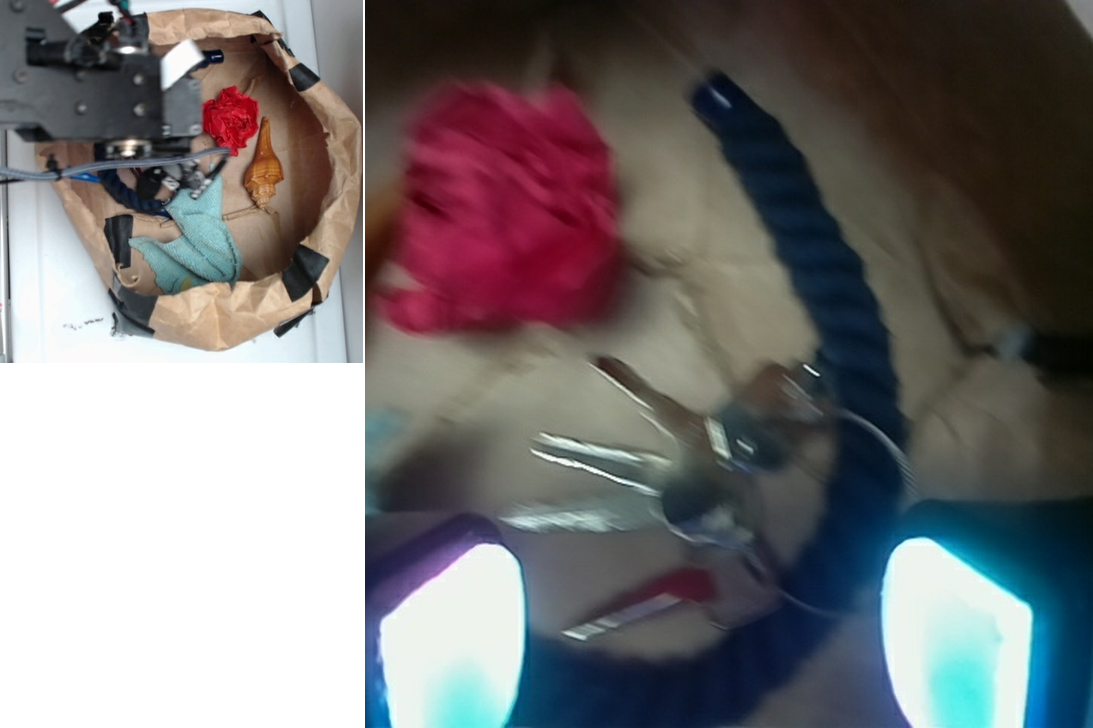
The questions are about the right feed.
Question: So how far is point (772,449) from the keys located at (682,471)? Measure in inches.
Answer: Around 1.0 in

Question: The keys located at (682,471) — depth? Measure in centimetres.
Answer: Around 13.0 cm

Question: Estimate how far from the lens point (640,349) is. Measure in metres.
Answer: Around 0.132 m

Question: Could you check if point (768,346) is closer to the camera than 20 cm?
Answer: Yes

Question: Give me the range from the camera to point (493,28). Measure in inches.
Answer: Around 5.1 in

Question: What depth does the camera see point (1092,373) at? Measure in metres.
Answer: Around 0.143 m

